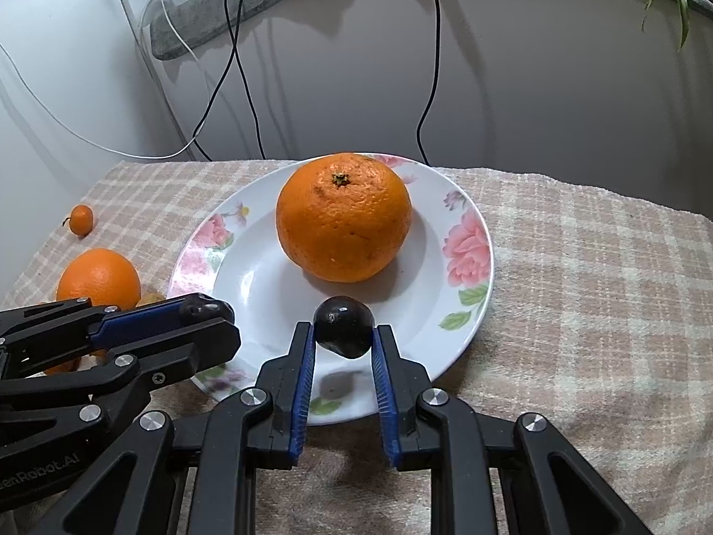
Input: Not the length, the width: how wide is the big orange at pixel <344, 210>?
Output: 67 mm.
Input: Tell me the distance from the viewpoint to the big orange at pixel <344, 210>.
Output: 150 mm.
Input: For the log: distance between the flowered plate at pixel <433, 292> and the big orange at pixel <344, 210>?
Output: 59 mm.
